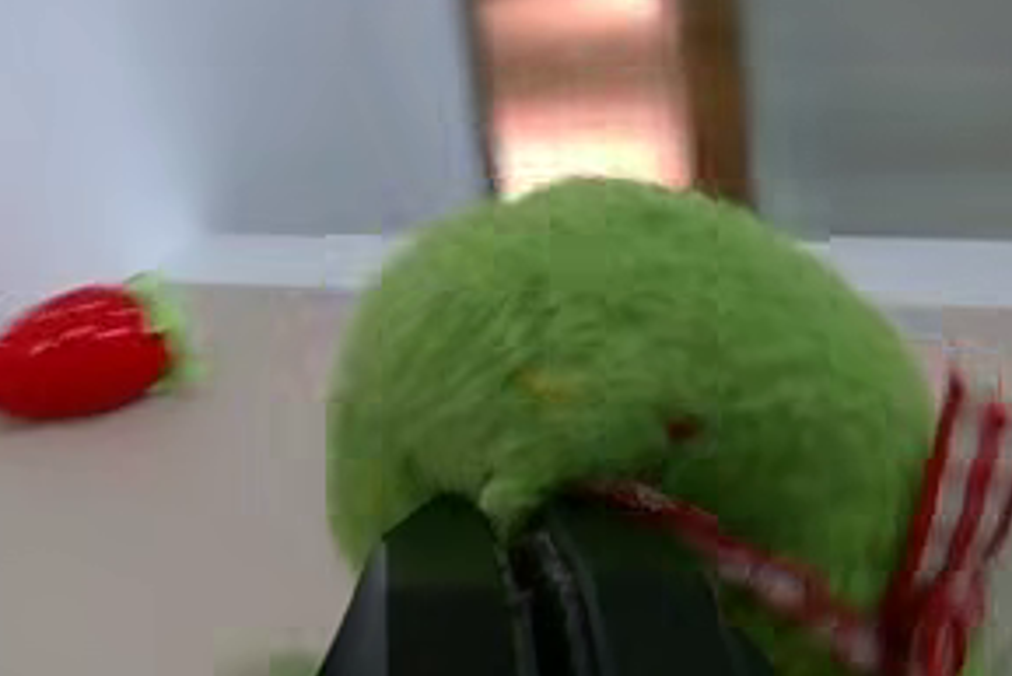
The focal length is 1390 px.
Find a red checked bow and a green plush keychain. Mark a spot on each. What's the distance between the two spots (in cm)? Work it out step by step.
Red checked bow: pixel (915, 642), depth ≈ 10.4 cm
Green plush keychain: pixel (611, 338), depth ≈ 9.6 cm
Difference across the image ≈ 3.3 cm
Depth difference = 10.4 − 9.6 = 0.8 cm
Straight-line distance = √(difference across the image² + depth difference²) = √(3.3² + 0.8²) = 3.4 cm
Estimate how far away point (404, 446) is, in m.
0.102
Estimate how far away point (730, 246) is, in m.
0.103
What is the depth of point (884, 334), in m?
0.108
